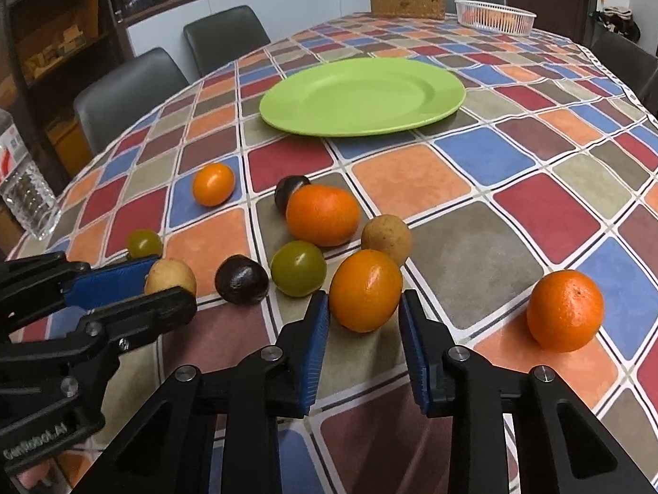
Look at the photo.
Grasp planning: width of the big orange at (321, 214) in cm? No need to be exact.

4 cm.

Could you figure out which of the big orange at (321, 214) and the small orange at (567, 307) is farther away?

The big orange.

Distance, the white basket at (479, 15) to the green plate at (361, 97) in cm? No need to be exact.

66 cm.

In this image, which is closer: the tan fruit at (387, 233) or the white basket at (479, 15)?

The tan fruit.

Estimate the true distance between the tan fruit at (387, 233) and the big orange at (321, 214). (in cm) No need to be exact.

3 cm.

